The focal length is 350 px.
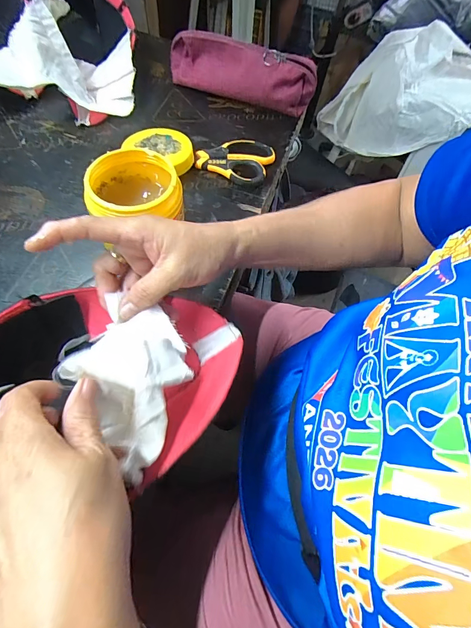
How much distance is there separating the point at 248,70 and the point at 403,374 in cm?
50.1

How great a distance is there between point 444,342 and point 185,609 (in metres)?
0.400

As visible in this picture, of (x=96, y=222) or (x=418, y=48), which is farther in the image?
(x=418, y=48)

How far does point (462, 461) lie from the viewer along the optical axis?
16.2cm

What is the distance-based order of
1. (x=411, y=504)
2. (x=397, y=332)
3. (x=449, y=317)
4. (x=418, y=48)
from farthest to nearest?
(x=418, y=48)
(x=397, y=332)
(x=449, y=317)
(x=411, y=504)

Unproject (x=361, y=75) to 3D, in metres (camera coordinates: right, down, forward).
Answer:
(0.352, -0.666, 0.935)

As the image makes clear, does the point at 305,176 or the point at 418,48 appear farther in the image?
the point at 305,176

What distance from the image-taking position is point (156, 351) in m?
0.233

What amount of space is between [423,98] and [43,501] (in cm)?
109.5

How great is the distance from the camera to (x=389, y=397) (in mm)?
204

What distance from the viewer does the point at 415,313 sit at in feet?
0.684

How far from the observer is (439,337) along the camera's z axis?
192 mm

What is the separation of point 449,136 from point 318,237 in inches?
33.60

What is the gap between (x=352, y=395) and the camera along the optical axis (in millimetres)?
232

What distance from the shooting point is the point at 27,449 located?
179 mm

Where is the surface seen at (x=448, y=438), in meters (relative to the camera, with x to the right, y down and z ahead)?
(0.102, 0.059, 0.169)

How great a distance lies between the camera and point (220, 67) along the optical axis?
511 millimetres

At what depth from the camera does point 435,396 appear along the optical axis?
17.8 centimetres

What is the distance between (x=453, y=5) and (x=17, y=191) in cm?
141.9

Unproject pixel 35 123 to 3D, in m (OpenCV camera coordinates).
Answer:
(-0.285, -0.272, 0.485)

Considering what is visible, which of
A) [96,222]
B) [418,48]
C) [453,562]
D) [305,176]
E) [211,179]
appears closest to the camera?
[453,562]

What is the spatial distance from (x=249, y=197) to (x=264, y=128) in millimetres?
159

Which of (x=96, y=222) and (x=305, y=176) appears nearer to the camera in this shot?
(x=96, y=222)
